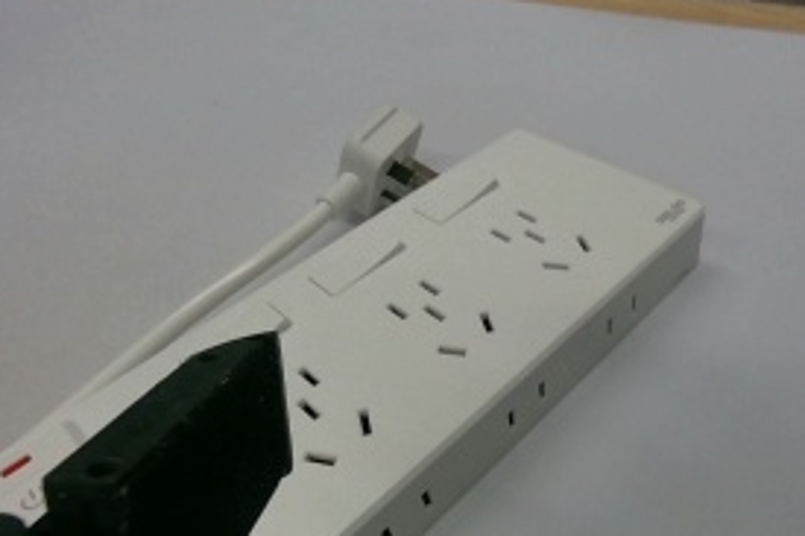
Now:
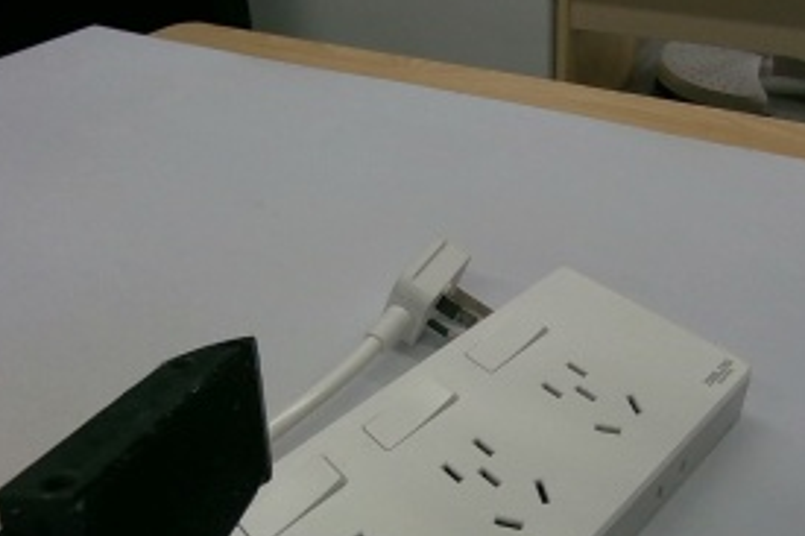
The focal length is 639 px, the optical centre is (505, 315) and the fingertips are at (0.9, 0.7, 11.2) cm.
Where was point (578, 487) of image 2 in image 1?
[523, 317]
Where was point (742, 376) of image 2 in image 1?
[694, 214]
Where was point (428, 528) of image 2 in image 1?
[371, 360]
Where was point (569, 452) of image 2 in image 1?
[515, 287]
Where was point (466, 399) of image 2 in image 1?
[414, 248]
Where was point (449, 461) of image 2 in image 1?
[394, 301]
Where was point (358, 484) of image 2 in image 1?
[302, 326]
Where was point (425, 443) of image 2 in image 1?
[371, 288]
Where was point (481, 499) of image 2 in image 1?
[425, 332]
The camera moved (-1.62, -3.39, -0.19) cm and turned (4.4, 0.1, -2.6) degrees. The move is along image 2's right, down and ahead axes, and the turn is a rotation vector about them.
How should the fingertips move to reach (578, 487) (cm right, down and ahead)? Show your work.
In image 1: (523, 317)
Lens distortion: small
Without the rotation = (523, 317) rotated by (-4.4, -0.1, 2.6) degrees = (521, 367)
Disparity in y = 367 - 487 = -120 px
Pixels from centre = 367 - 315 = 52 px
Depth = (focal length * move down - pixels from centre * move ahead) / disparity = (639 * (-3.39) - 52 * (-0.19)) / (-120) = (-2166.21 - (-9.88)) / (-120) = -2156.33 / (-120) = 18.0 cm
Right of the camera = (x - centre x) * depth / focal length = (578 - 505) * 18.0 / 639 = 2.1 cm
Down from the camera = (y - centre y) * depth / focal length = (487 - 315) * 18.0 / 639 = 4.8 cm
Offset = (right, down, depth) - fingertips = (2.1, 4.8, 18.0) - (0.9, 0.7, 11.2) = (1.2, 4.1, 6.8) cm
Between the fingers? no
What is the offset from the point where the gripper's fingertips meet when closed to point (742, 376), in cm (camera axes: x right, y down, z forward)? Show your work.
In image 1: (694, 214)
Lens distortion: small
Without the rotation = (694, 214) rotated by (-4.4, -0.1, 2.6) degrees = (694, 272)
Disparity in y = 272 - 376 = -104 px
Pixels from centre = 272 - 315 = -43 px
Depth = (focal length * move down - pixels from centre * move ahead) / disparity = (639 * (-3.39) - (-43) * (-0.19)) / (-104) = (-2166.21 - 8.17) / (-104) = -2174.38 / (-104) = 20.9 cm
Right of the camera = (x - centre x) * depth / focal length = (742 - 505) * 20.9 / 639 = 7.8 cm
Down from the camera = (y - centre y) * depth / focal length = (376 - 315) * 20.9 / 639 = 2.0 cm
Offset = (right, down, depth) - fingertips = (7.8, 2.0, 20.9) - (0.9, 0.7, 11.2) = (6.9, 1.3, 9.7) cm
Between the fingers? no
